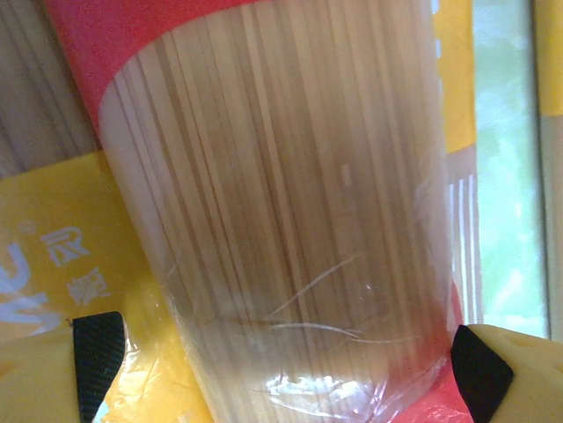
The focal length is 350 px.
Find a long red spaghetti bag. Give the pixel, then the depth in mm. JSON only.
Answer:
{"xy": [281, 220], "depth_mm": 81}

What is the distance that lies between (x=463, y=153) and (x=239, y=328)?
3.53 inches

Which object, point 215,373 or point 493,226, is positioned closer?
point 215,373

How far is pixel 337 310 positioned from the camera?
88 mm

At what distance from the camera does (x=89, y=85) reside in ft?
0.244

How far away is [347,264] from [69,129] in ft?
0.255

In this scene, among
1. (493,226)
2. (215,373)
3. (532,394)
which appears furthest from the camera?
(493,226)

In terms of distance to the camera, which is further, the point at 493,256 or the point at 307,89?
the point at 493,256

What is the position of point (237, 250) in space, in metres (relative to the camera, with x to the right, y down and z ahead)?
(-0.010, 0.009, 0.082)

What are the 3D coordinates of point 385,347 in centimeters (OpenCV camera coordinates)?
(2.9, 3.7, 9.4)

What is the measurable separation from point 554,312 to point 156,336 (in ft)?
0.610

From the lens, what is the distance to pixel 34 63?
0.267 ft

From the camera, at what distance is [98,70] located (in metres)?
0.071

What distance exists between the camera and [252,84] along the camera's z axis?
0.238 feet

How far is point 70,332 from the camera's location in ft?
0.267

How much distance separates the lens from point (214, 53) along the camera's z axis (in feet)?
0.229

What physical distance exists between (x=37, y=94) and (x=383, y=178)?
0.282 ft

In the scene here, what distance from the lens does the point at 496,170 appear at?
0.145 metres
